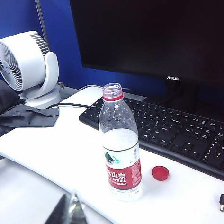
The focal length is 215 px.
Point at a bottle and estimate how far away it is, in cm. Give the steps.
Location: (120, 141)
Edge pixels: (102, 144), (138, 139)
Apparent size = √((138 - 102)² + (144 - 139)²) = 36 px
Real size ≈ 5.9 cm
Depth = focal length · real size / apparent size = 215 · 5.9 / 36 = 35.2 cm
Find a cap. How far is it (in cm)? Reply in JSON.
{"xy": [160, 173], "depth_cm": 44.1}
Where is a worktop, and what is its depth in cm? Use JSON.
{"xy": [77, 156], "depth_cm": 53.7}
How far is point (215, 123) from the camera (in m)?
0.513
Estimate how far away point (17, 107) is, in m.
0.718
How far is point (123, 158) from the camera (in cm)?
35.0
